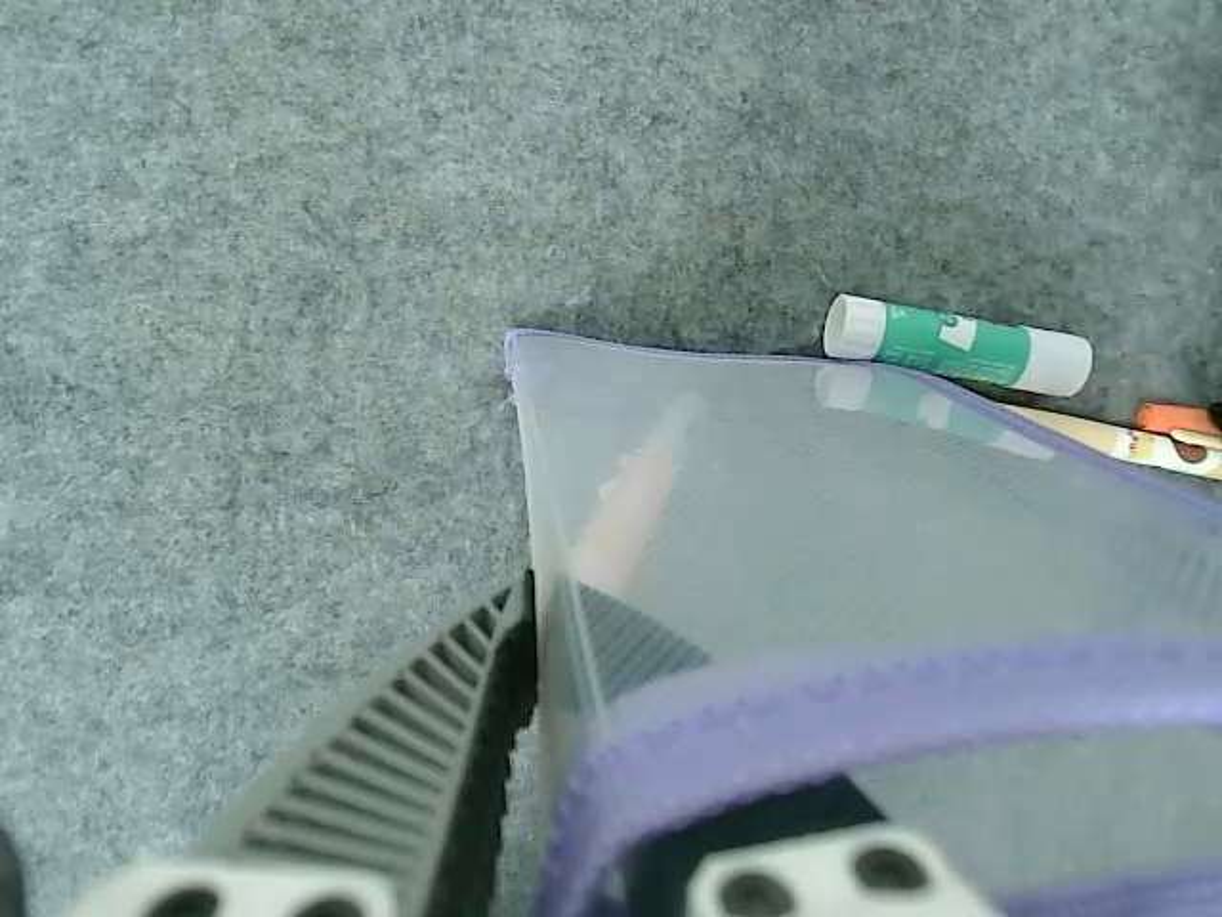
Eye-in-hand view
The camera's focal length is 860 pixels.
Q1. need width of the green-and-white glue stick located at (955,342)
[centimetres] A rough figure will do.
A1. About 2cm across.

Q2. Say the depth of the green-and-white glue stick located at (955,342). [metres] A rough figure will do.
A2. Looks like 0.27m.

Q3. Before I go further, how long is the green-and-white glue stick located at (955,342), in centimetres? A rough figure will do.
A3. I make the green-and-white glue stick located at (955,342) about 8cm.

